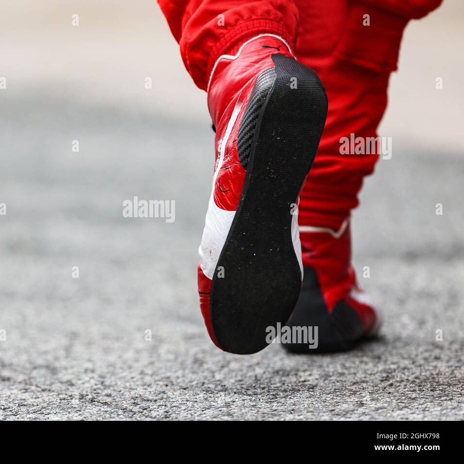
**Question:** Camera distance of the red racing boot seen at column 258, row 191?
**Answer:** Somewhere near 39.8 inches.

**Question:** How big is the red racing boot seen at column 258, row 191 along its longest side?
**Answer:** I'd guess 11.4 inches.

